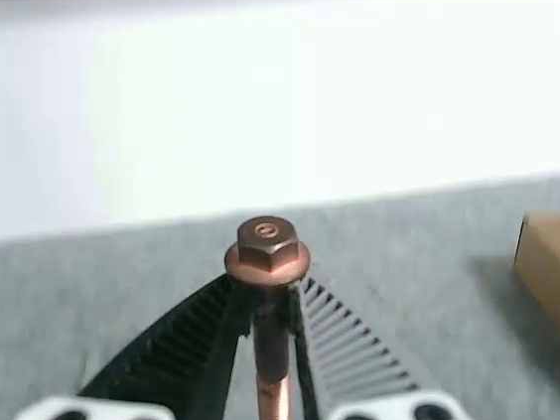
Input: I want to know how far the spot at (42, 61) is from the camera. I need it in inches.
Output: About 15.7 in from the camera.
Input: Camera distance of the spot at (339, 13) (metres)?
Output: The spot at (339, 13) sits about 0.433 m away.
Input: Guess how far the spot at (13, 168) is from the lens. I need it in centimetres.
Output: I'd say 43.3 cm.
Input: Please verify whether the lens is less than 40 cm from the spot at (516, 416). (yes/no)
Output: Yes.
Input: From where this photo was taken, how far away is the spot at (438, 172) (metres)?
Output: Approximately 0.522 m.
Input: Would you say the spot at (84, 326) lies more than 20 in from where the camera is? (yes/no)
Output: No.
